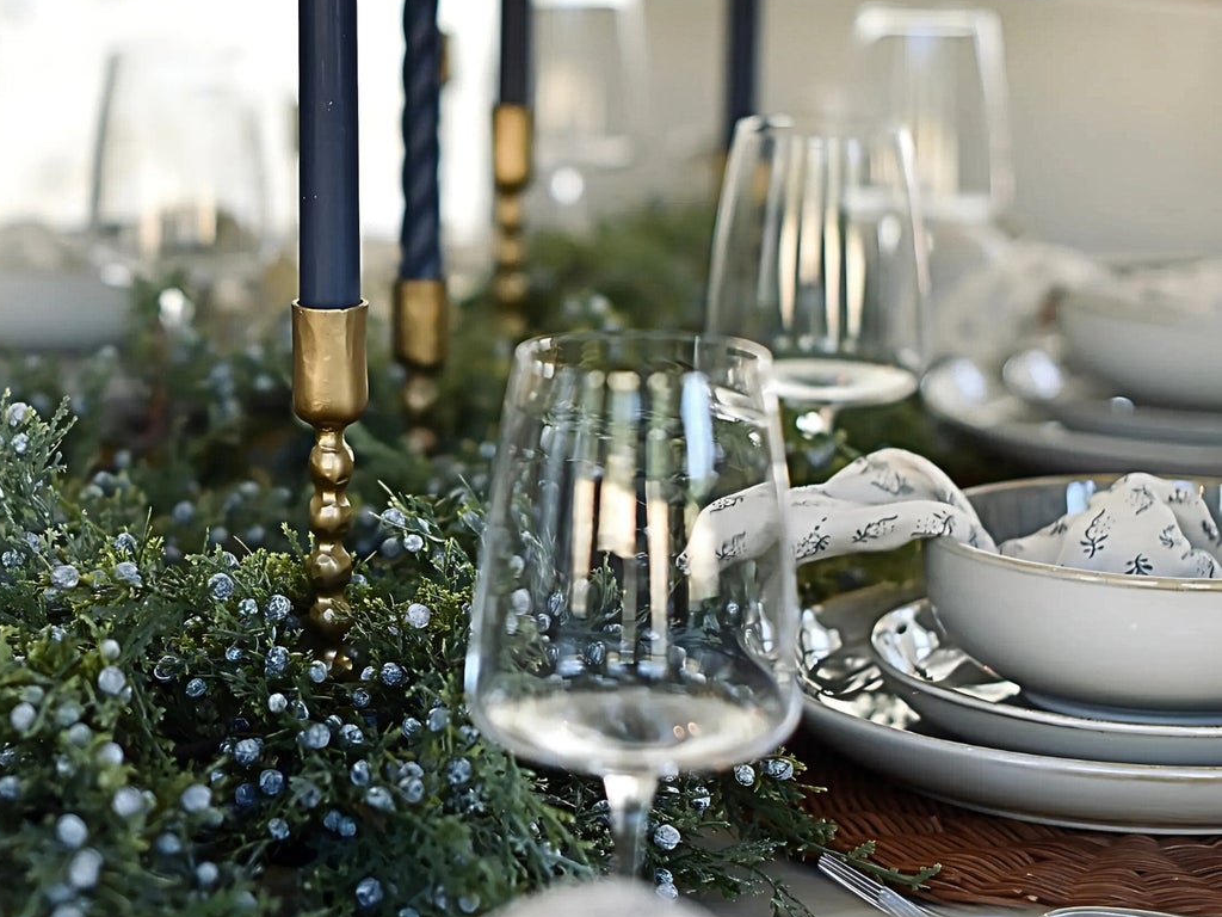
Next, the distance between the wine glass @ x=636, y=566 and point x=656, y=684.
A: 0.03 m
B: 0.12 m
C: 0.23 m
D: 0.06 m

A

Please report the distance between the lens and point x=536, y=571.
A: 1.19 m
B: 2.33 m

A

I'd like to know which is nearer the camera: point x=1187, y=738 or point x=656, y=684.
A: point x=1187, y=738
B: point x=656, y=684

B

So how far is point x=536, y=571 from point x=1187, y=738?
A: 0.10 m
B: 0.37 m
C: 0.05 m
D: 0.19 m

B

